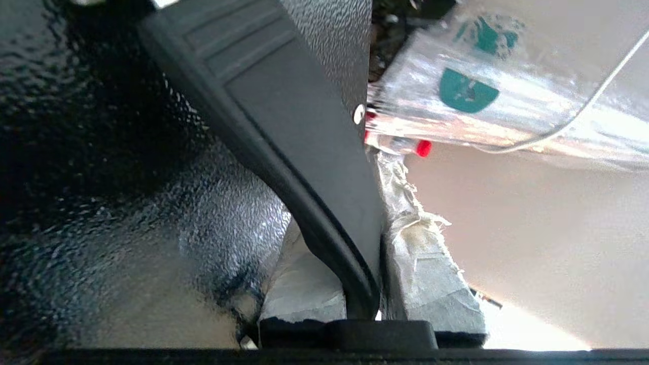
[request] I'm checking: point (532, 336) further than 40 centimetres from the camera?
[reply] Yes
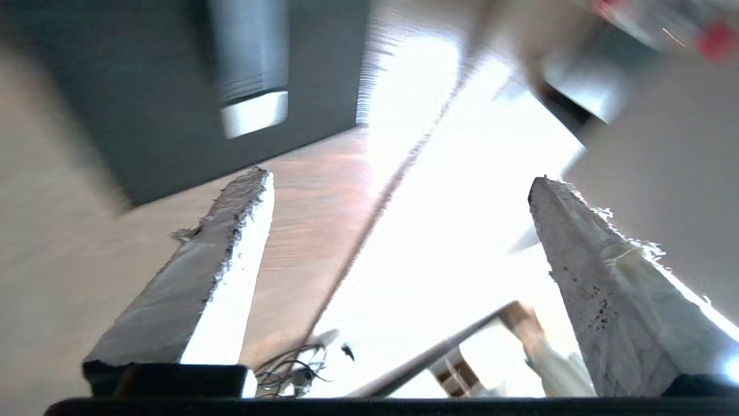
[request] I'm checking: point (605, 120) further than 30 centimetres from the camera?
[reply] Yes
